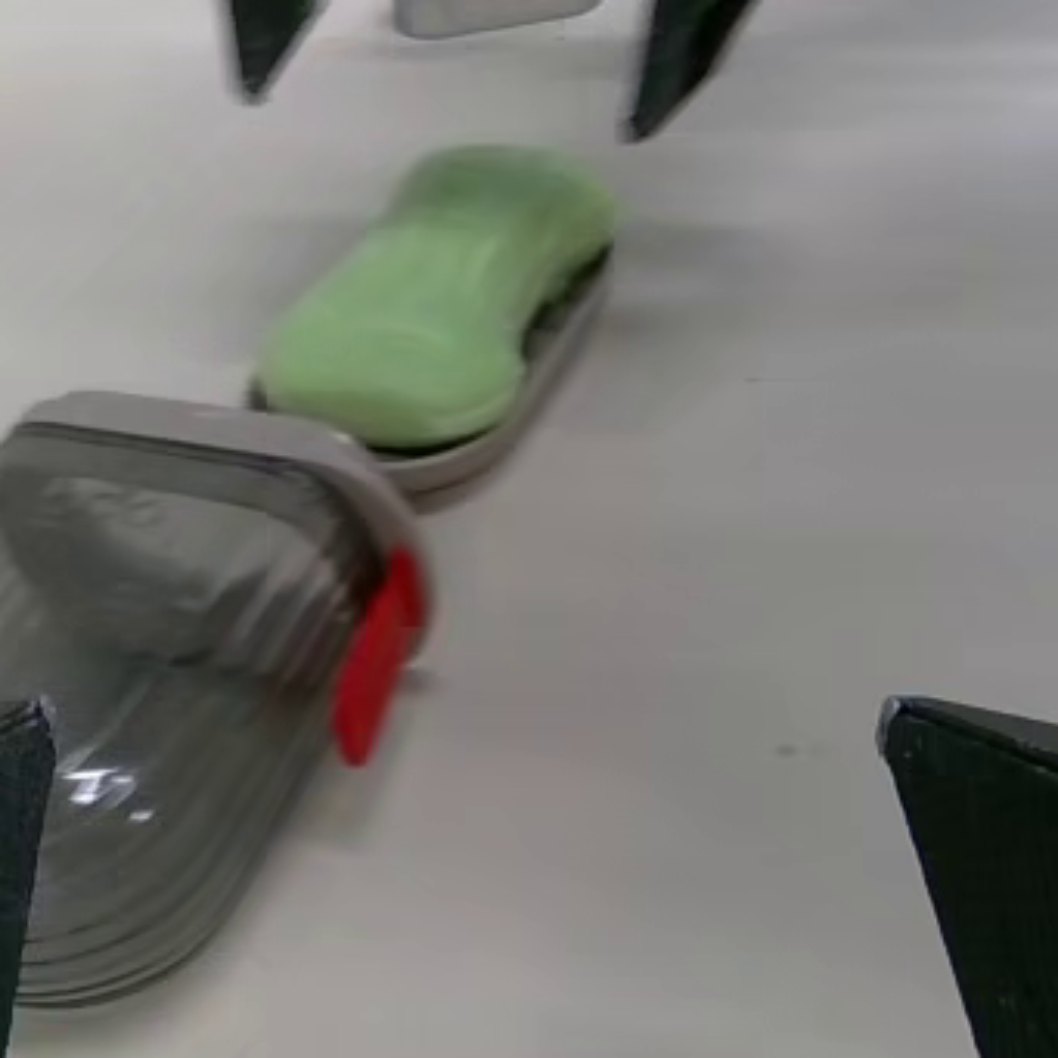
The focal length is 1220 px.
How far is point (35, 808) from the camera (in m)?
0.096
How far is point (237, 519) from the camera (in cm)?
18.4
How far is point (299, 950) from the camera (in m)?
0.177
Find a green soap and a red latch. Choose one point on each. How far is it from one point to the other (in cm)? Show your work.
Green soap: at (398, 352), depth: about 22.1 cm
Red latch: at (389, 628), depth: about 18.1 cm
Offset in the image plane: about 5.2 cm
Depth offset = 22.1 - 18.1 = 4.0 cm
Distance = sqrt(offset in the image plane^2 + depth offset^2) = sqrt(5.2^2 + 4.0^2) = 6.6 cm
